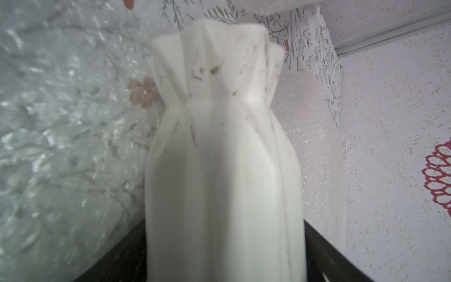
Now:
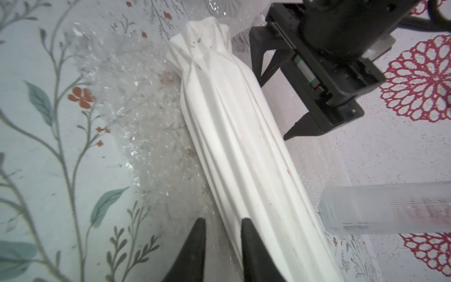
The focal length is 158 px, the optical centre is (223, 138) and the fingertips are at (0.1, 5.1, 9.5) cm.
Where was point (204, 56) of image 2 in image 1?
[214, 109]
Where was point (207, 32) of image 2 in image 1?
[239, 59]
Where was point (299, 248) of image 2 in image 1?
out of view
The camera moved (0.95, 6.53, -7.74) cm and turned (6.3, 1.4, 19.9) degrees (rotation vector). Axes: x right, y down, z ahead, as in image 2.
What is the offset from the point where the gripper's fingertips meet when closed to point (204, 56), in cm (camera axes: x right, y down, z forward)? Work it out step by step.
Same point in image 1: (214, 109)
Lens distortion: small
Corrected for the turn = (214, 109) rotated by (-6.3, -1.4, -19.9) degrees = (204, 132)
Disparity in y = 132 - 56 = 76 px
Pixels from centre = 132 - 138 = -6 px
Depth = (focal length × move down - pixels from centre × move ahead) / disparity = (158 × 6.53 - (-6) × (-7.74)) / 76 = (1031.74 - 46.44) / 76 = 985.3 / 76 = 13.0 cm
Right of the camera ≈ -1.6 cm
Down from the camera ≈ -6.2 cm
Offset = (right, down, depth) - fingertips = (-1.6, -6.2, 13.0) - (0.1, 5.1, 9.5) = (-1.7, -11.3, 3.5) cm
Between the fingers? no
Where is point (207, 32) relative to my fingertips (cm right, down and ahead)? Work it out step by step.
Same point in image 1: (239, 59)
Lens distortion: small, but non-square pixels can throw off triangulation
Estimated depth ≈ 14.0 cm
Right of the camera ≈ -1.4 cm
Down from the camera ≈ -8.8 cm
Offset = (right, down, depth) - fingertips = (-1.4, -8.8, 14.0) - (0.1, 5.1, 9.5) = (-1.5, -13.9, 4.5) cm
Between the fingers? no
